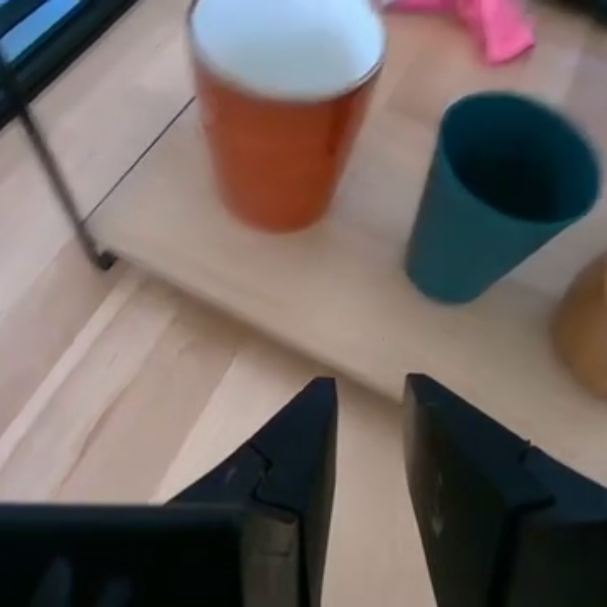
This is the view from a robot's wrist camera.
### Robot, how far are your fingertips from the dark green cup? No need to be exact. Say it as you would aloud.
Two hundred forty-five millimetres

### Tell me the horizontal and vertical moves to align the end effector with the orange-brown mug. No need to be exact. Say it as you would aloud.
Left twenty-seven millimetres and up fifty-six millimetres

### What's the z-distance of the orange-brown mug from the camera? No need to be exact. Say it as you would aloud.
Two hundred forty-one millimetres

